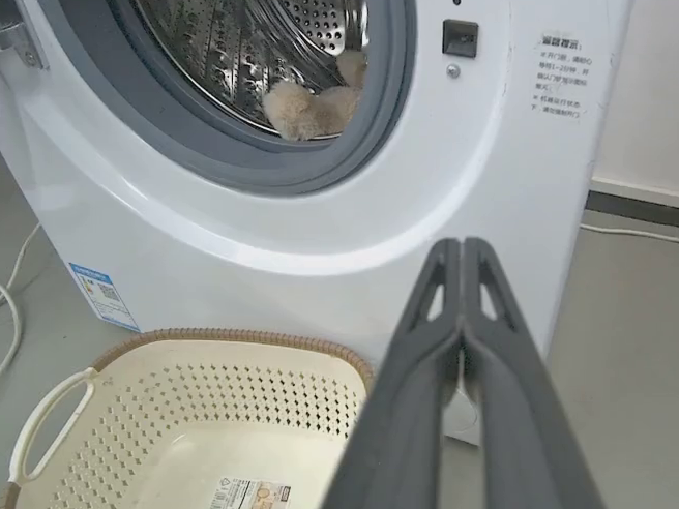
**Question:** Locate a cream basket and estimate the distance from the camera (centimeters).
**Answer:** (x=99, y=394), 59.6 cm

